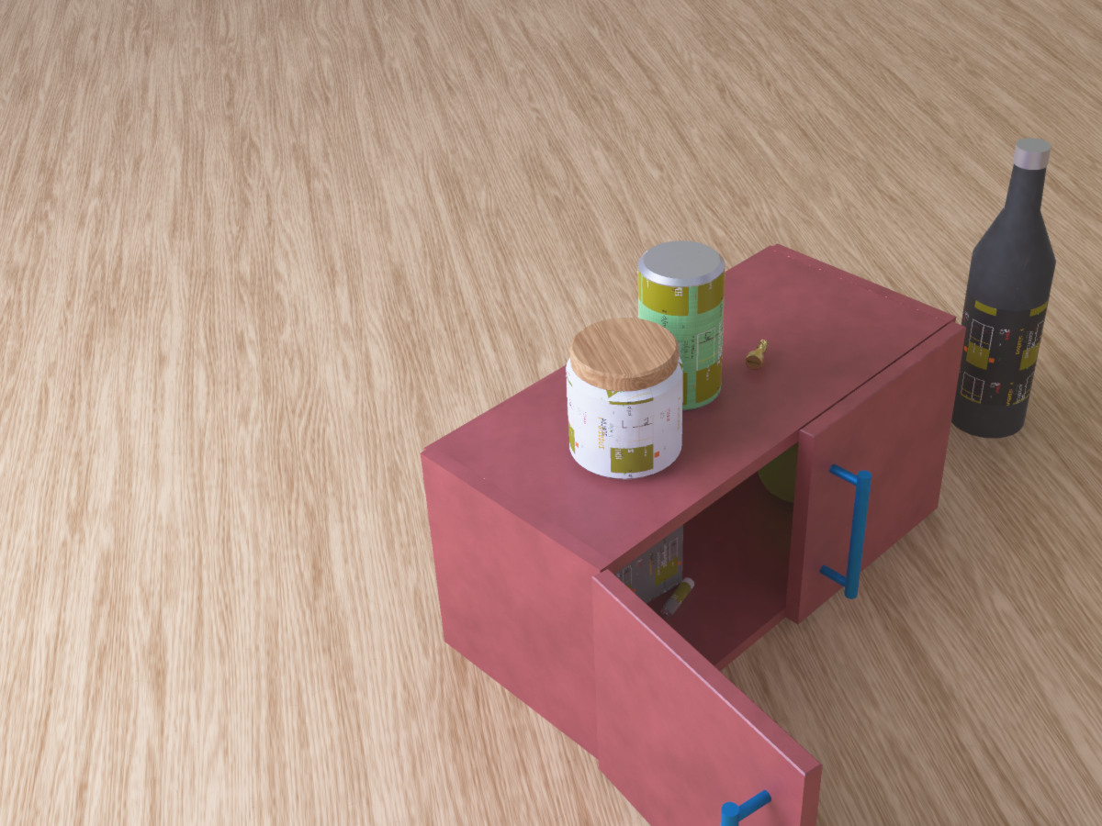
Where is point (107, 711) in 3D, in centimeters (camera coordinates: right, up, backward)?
(-36.6, -24.7, -112.9)

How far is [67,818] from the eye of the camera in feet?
3.424

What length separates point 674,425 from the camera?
3.297ft

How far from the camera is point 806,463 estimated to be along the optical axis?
1.071 meters

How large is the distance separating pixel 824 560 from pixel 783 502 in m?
0.138

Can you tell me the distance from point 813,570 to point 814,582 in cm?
1.6

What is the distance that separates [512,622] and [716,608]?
203 millimetres

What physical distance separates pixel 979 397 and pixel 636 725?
57.8 cm

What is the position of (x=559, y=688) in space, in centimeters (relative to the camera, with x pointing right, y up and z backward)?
(0.7, -21.4, -106.0)

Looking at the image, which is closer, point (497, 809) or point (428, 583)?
point (497, 809)

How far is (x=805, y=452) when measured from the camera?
1.066 metres

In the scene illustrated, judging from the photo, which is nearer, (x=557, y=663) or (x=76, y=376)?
(x=557, y=663)

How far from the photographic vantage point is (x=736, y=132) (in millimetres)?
1973

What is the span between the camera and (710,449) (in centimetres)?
104.4

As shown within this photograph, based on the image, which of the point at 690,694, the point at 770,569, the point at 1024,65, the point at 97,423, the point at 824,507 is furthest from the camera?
the point at 1024,65

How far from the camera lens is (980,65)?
2.130 m

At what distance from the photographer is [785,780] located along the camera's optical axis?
0.814 meters
